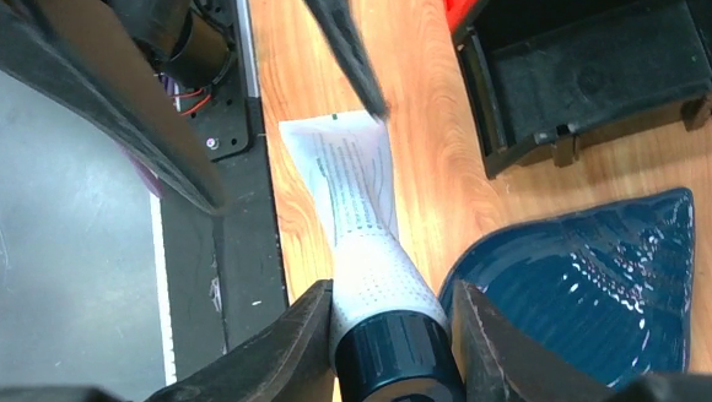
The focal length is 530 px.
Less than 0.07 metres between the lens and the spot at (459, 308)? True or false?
false
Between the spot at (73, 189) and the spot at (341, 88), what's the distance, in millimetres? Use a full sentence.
The vector from the spot at (73, 189) to the spot at (341, 88) has a length of 310 millimetres.
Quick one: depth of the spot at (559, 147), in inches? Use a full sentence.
The distance from the camera to the spot at (559, 147) is 13.4 inches.
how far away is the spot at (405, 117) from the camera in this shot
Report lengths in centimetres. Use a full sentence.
Seen from the camera, the spot at (405, 117) lies at a depth of 44.5 centimetres.
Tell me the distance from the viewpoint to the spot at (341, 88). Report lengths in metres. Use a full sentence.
The spot at (341, 88) has a depth from the camera of 0.474 metres.
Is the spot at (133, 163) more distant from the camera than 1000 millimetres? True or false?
false
